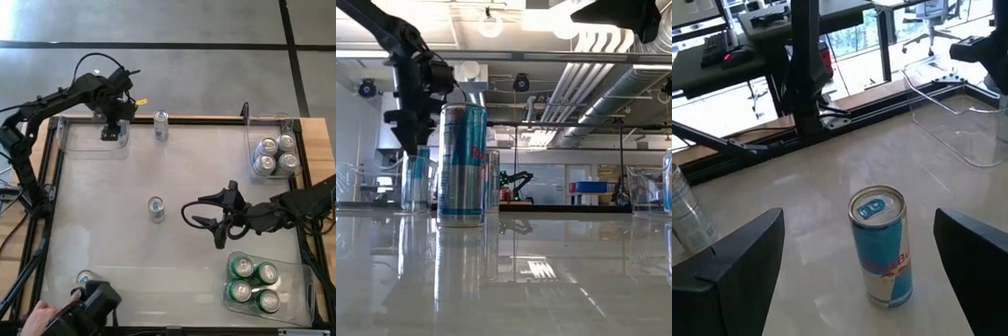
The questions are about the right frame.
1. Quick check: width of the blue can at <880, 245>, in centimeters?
5.0 cm
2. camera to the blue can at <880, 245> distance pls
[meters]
0.265 m
